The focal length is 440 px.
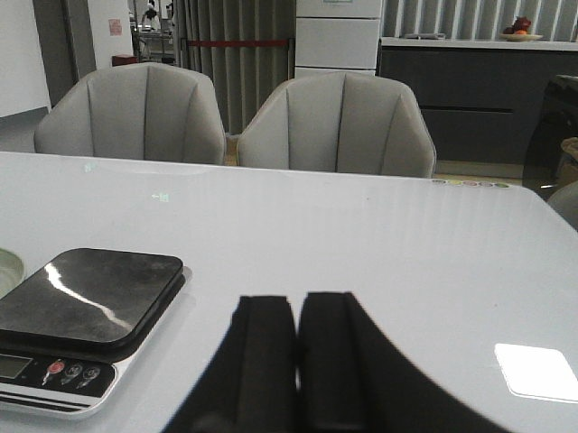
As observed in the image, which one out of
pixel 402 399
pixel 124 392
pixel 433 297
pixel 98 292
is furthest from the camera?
pixel 433 297

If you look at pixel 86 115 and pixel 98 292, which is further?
pixel 86 115

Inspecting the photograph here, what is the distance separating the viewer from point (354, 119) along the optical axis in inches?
45.95

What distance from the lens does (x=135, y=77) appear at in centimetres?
124.4

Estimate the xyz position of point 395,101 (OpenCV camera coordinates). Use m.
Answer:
(0.274, -0.263, 1.121)

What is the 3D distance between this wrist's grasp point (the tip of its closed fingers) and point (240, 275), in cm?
41.4

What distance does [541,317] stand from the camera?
18.31 inches

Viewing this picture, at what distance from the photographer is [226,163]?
113.6cm

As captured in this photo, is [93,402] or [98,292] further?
[98,292]

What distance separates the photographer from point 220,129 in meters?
1.130

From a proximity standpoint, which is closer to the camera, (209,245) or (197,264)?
(197,264)

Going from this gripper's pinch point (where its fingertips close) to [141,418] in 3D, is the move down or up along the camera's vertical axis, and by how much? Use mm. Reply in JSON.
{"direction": "down", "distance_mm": 124}

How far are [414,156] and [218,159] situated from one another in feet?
1.582

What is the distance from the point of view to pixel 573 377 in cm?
38.6

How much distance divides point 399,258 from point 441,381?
0.701 feet

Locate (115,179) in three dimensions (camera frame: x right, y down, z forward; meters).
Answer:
(-0.318, -0.048, 0.831)

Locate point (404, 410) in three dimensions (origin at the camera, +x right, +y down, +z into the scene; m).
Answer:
(0.018, 0.032, 0.069)

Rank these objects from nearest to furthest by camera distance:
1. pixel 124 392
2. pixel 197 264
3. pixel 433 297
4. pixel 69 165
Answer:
pixel 124 392 < pixel 433 297 < pixel 197 264 < pixel 69 165

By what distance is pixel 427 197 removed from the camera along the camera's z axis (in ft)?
2.579

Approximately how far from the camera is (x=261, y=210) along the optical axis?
71.1cm

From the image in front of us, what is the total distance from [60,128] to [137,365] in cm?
97.1

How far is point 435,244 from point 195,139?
0.740m

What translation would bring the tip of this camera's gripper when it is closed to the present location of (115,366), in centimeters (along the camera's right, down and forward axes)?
(-13.4, 9.1, 22.7)

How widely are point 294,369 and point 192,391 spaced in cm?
2.0

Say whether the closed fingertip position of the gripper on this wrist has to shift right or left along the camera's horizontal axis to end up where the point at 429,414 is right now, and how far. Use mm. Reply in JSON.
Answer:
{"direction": "right", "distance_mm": 19}

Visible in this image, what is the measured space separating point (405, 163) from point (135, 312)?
834 mm

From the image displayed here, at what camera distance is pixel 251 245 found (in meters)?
0.597
